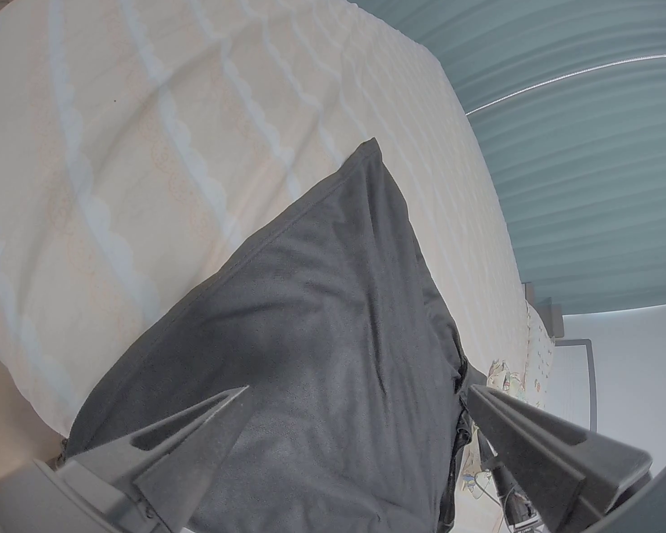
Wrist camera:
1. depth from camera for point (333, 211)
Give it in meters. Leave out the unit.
0.227
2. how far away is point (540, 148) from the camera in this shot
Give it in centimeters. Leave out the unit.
95.9
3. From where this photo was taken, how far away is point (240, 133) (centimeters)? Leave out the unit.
17.8
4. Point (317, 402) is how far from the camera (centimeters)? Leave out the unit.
17.9
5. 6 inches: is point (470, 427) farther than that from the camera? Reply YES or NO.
YES
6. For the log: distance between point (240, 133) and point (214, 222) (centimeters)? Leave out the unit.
8.3
